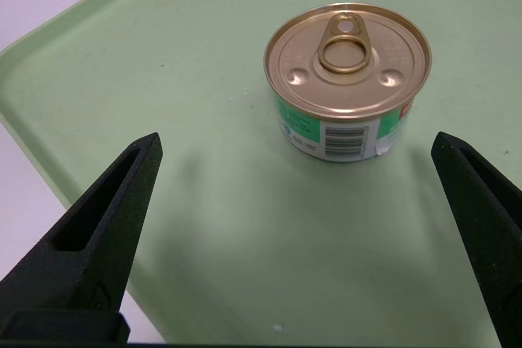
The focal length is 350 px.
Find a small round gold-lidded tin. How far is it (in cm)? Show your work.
Position in the image: (347, 54)
Endpoints: (305, 151), (372, 5)
Size in the image = sqrt((372 - 305)^2 + (151 - 5)^2) = 161 px
True size: about 7.1 cm
Distance from the camera = focal length * true size / size in the image = 350 * 7.1 / 161 = 15.4 cm
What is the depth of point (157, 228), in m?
0.153
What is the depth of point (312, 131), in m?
0.142
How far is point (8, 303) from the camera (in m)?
0.061
